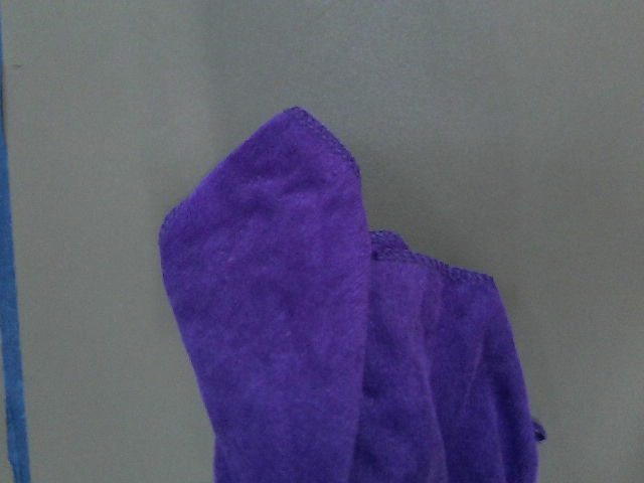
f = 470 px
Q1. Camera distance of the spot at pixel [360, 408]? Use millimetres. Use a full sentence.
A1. From the viewpoint of this photo, the spot at pixel [360, 408] is 152mm away.

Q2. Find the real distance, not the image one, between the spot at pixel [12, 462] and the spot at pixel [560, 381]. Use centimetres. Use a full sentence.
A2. The real-world distance between the spot at pixel [12, 462] and the spot at pixel [560, 381] is approximately 25.8cm.

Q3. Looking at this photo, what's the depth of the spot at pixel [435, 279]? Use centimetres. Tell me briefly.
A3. The depth of the spot at pixel [435, 279] is 17.9cm.

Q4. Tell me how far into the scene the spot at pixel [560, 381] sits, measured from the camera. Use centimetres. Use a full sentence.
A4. In this image, the depth of the spot at pixel [560, 381] is roughly 20.0cm.

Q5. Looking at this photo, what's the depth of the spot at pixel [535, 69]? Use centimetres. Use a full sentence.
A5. Looking through the camera, the spot at pixel [535, 69] is about 19.1cm away.

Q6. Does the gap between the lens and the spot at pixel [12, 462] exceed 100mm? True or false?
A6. True.

